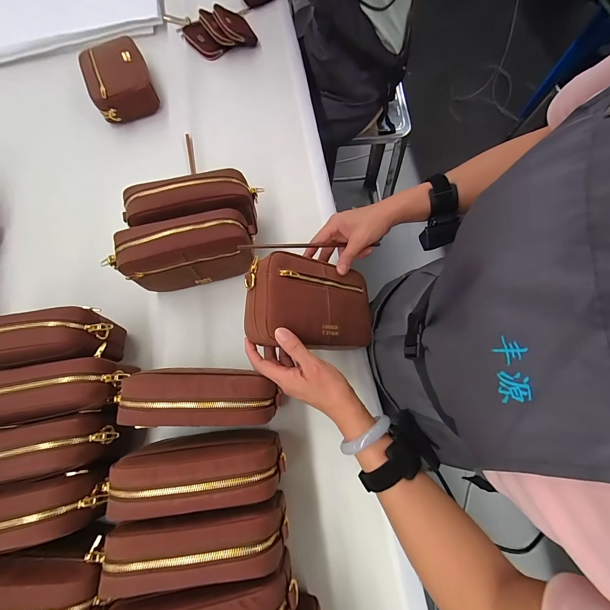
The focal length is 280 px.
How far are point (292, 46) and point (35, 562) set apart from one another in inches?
41.94

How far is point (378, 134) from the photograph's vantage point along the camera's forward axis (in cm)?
89.5

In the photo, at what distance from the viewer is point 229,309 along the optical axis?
1.693 feet

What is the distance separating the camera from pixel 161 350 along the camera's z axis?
0.493 meters

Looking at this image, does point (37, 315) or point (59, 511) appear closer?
point (59, 511)

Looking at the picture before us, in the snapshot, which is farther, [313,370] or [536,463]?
[313,370]

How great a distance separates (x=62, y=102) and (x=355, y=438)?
1183 millimetres

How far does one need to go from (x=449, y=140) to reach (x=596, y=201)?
6.435 ft

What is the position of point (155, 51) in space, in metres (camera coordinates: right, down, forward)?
(-0.367, -0.622, 0.695)

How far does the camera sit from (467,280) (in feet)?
0.705

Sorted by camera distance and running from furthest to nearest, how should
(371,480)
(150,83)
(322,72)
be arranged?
(322,72) > (150,83) > (371,480)

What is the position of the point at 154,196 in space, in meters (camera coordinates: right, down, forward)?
(-0.219, -0.158, 0.414)

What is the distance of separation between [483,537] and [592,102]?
0.359 metres

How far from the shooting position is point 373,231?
0.416 m

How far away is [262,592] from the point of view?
285mm

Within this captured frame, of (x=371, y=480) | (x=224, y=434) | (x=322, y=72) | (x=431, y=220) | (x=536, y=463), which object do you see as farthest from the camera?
(x=322, y=72)

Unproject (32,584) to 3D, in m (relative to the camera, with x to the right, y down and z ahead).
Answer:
(-0.281, 0.289, 0.293)

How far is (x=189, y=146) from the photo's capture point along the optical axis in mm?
631

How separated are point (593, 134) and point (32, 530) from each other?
1.928 feet

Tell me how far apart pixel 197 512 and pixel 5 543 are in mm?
198

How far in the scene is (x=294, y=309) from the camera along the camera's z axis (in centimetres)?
36.2

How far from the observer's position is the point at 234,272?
0.496m

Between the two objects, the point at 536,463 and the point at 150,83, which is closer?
the point at 536,463
